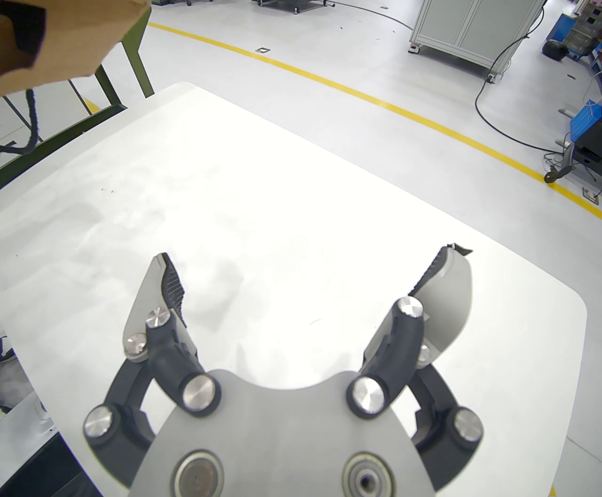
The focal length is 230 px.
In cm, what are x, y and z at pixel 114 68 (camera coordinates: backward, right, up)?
(-208.5, -168.7, 167.5)

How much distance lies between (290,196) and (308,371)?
0.28 m

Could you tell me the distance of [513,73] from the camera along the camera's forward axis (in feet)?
7.30

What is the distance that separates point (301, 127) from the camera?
5.152 feet

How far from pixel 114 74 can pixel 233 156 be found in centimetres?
257.2

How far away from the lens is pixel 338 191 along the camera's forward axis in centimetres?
41.9

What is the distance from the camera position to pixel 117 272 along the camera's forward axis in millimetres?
343

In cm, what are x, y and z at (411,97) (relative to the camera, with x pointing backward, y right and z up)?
(-180.9, 104.5, 120.1)

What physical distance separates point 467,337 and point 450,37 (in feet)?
10.05

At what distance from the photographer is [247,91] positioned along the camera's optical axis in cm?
183.1

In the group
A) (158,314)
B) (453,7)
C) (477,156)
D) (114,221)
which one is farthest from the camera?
(453,7)

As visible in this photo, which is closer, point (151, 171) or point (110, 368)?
point (110, 368)

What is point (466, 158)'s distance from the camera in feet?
4.64

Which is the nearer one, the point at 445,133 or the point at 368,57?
the point at 445,133

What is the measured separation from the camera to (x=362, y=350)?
0.954 feet

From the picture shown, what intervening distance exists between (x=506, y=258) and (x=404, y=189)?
1.01m

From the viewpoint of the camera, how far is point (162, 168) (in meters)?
0.45

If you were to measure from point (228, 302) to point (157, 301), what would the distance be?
0.24m

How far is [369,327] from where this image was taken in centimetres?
30.4

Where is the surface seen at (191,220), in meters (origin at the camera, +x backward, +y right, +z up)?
(-0.387, -0.165, 0.032)

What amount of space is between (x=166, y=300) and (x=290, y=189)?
35.2cm

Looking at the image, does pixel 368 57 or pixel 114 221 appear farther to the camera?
pixel 368 57

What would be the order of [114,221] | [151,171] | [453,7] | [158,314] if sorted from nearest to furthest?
[158,314] → [114,221] → [151,171] → [453,7]
